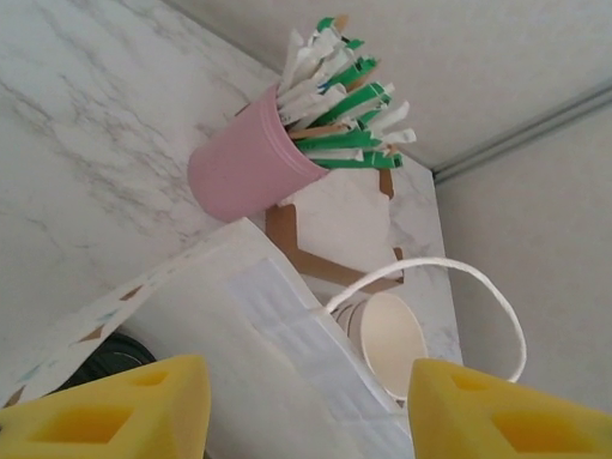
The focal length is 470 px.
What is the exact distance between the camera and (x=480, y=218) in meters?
0.943

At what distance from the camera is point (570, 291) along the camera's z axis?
0.778m

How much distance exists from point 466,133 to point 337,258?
1.603 feet

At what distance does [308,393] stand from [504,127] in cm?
80.5

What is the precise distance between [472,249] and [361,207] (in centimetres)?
37.7

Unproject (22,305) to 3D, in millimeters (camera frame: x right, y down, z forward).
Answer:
(-230, 61, 374)

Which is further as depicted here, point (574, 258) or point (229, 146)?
point (574, 258)

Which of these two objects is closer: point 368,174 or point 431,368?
point 431,368

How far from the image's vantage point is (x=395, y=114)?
47.4 centimetres

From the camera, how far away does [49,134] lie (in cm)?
44.0

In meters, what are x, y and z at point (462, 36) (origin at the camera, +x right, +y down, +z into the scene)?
(0.237, -0.291, 0.705)

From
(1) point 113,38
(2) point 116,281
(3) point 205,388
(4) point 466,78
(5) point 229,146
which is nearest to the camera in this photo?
(3) point 205,388

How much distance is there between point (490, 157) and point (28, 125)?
2.709 feet

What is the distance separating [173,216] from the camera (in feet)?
1.657

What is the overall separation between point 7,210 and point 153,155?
16.4 cm

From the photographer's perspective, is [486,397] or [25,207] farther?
[25,207]

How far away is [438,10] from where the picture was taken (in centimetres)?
65.9

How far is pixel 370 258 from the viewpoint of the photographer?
25.54 inches

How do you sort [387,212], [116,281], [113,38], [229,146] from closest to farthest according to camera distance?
[116,281], [229,146], [113,38], [387,212]

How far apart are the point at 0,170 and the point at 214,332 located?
26.9 centimetres

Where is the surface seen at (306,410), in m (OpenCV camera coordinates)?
(0.000, 0.109, 0.278)

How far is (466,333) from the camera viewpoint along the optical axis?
2.897 feet

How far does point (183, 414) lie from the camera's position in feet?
0.258
